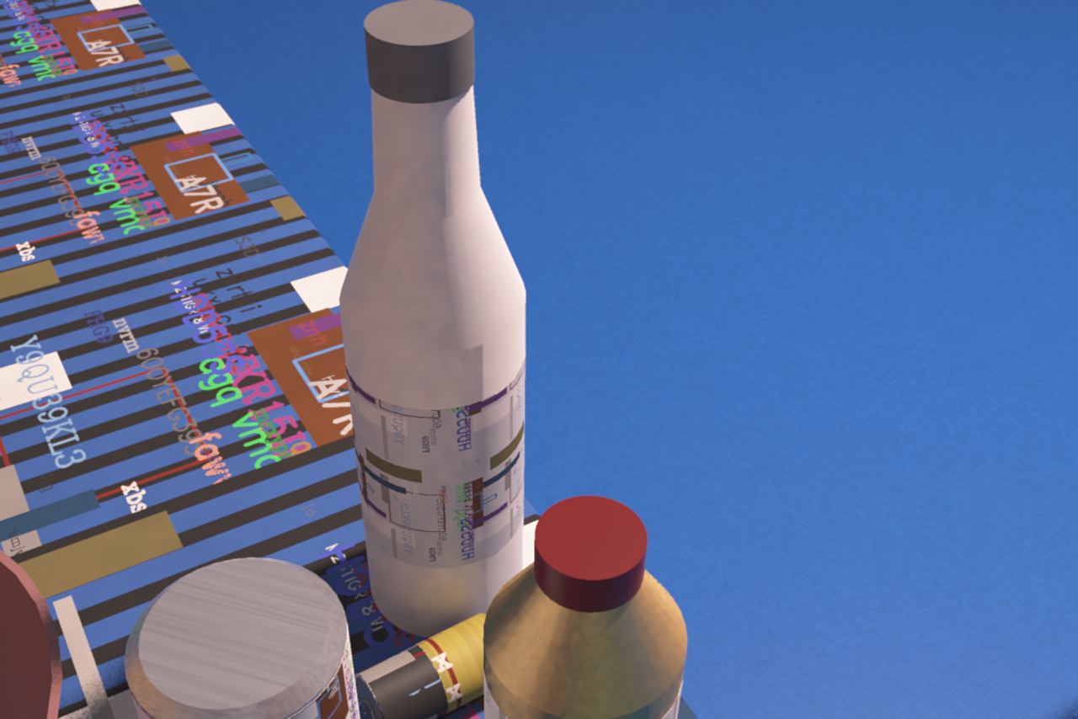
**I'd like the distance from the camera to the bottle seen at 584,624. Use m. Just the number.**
0.322

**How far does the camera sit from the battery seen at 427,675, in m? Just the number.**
0.416

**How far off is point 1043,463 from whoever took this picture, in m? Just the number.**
1.612

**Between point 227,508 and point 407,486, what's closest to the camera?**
point 407,486

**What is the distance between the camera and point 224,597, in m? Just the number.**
0.302

